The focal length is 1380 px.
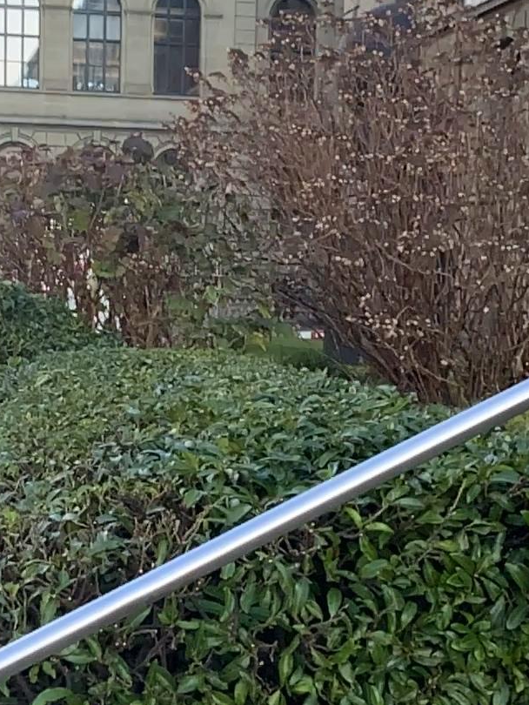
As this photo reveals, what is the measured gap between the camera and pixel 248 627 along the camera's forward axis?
2938mm

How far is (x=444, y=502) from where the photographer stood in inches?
123

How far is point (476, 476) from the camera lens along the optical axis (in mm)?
3183

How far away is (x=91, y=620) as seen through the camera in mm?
2411

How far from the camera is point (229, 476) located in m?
3.45
